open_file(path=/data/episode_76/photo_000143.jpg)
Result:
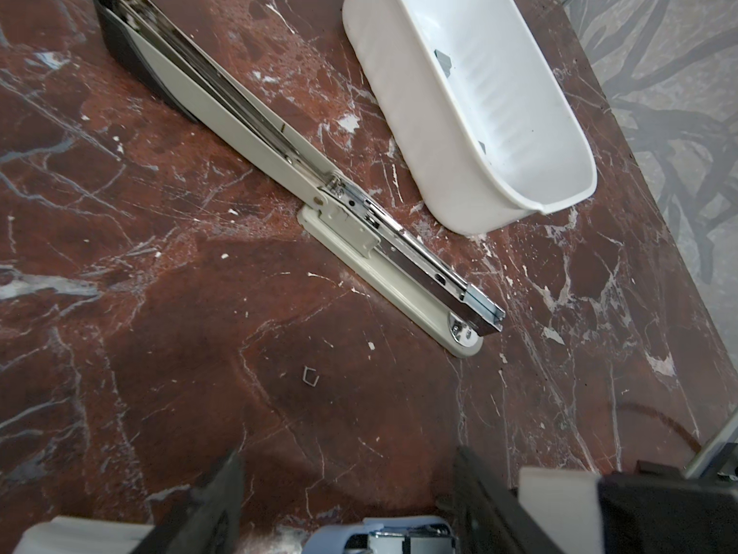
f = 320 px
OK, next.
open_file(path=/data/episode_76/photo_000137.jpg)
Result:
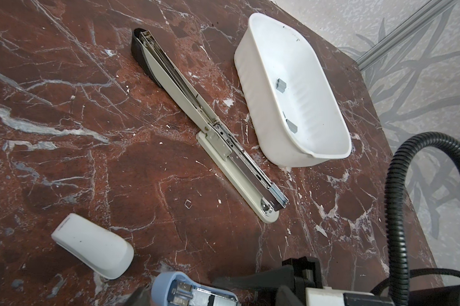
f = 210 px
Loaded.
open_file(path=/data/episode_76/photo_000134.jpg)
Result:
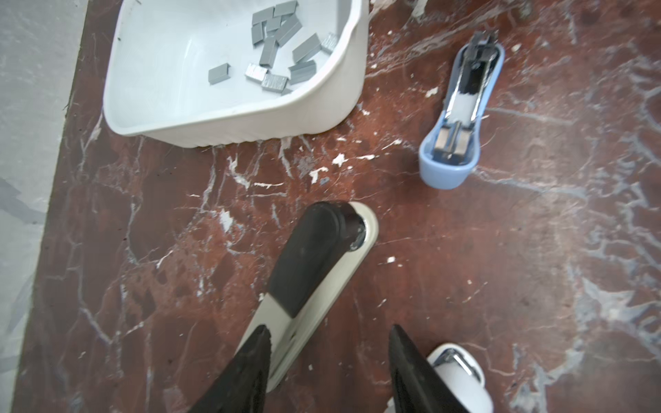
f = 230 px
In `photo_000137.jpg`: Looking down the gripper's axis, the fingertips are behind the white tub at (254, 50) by 30.0 centimetres.
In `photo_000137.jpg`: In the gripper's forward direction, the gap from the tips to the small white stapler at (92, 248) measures 5.6 centimetres.
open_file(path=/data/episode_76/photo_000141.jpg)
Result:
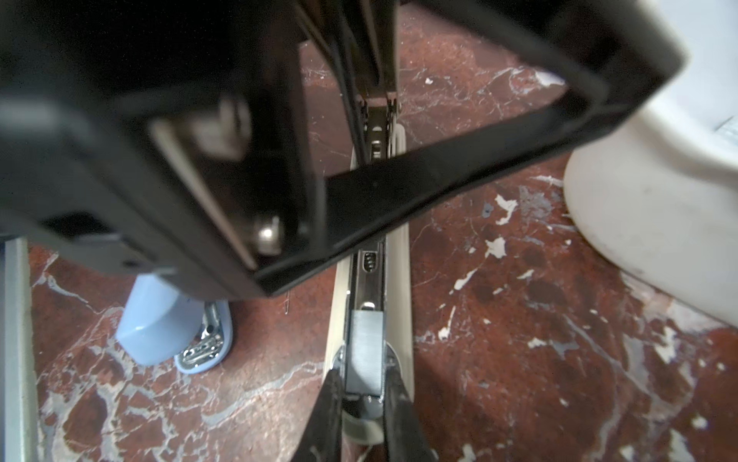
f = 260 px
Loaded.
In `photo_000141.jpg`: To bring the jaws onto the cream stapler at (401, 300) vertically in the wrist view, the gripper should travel 0.9 centimetres up.
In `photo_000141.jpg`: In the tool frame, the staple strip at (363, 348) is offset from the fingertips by 0.3 centimetres right, 1.4 centimetres up and 0.2 centimetres forward.
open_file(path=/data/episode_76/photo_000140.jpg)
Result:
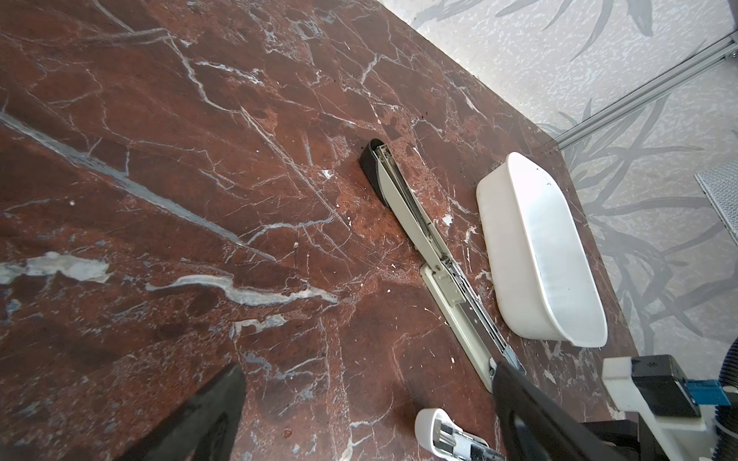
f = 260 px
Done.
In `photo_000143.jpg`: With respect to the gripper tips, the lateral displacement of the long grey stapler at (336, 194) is 0.3 centimetres left.
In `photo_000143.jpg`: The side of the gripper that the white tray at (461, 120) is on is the right.
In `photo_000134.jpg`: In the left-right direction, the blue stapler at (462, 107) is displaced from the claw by 8.6 centimetres right.
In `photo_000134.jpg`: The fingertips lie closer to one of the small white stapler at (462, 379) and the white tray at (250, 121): the small white stapler.
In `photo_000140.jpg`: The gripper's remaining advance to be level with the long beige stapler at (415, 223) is 17.9 centimetres.
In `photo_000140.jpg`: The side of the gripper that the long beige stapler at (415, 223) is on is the right.
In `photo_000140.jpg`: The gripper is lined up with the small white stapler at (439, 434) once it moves 5.4 centimetres right and 12.5 centimetres down.
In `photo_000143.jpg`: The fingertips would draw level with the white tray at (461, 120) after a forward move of 15.4 centimetres.
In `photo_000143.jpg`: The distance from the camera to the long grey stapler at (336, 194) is 18.8 centimetres.
